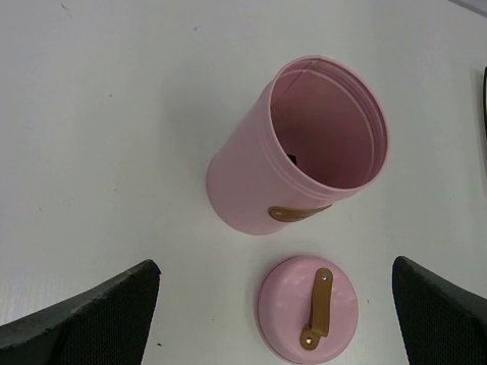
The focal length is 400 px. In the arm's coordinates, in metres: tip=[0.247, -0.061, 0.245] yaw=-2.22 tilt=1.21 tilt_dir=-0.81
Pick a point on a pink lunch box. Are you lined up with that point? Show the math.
Pink lunch box: pixel (290, 164)
Where the gripper would land if lowered vertically: (169, 309)
Error right in the picture ≈ 0.050 m
Error up in the picture ≈ 0.087 m
Picture right, in the arm's axes = (cos(yaw), sin(yaw)) = (cos(-2.22), sin(-2.22)) = (-0.605, -0.797)
Picture up, in the arm's axes = (-sin(yaw), cos(yaw)) = (0.797, -0.605)
Move = error right × picture right + error up × picture up = 0.050 × (-0.605, -0.797) + 0.087 × (0.797, -0.605) = (0.039, -0.092) m
Goal = tip + move = (0.247, -0.061) + (0.039, -0.092) = (0.286, -0.153) m
Distance to move = √(0.039² + (-0.092)²) = 0.100 m
Lined up (within 0.02 m)? 0.100 ≥ 0.02, so no
